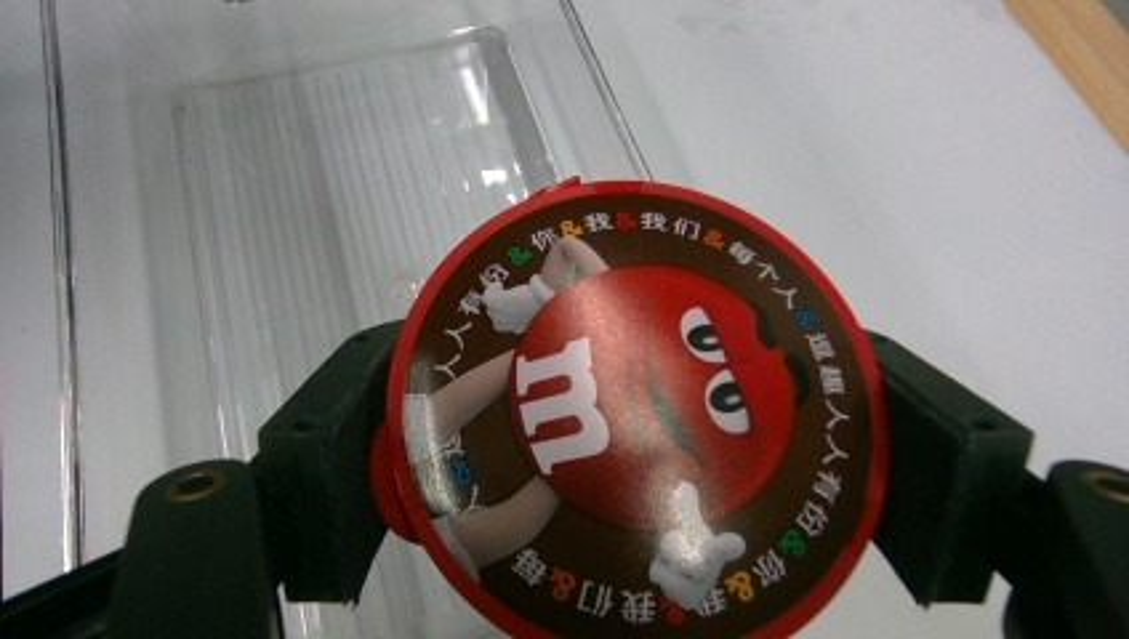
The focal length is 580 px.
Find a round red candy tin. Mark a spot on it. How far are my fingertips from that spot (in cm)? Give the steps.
Where the fingertips would meet: at (608, 363), depth ≈ 11.2 cm
Round red candy tin: at (632, 445), depth ≈ 7.8 cm
Forward = object depth - fingertip depth = 7.8 - 11.2 = -3.4 cm
Right of the fingertips ≈ 0.0 cm
Down from the fingertips ≈ 0.9 cm
Straight-line distance = √(forward² + right² + down²) = √((-3.4)² + 0.0² + 0.9²) = 3.5 cm
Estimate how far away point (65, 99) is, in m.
0.247
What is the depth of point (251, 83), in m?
0.258
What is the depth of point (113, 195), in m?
0.232
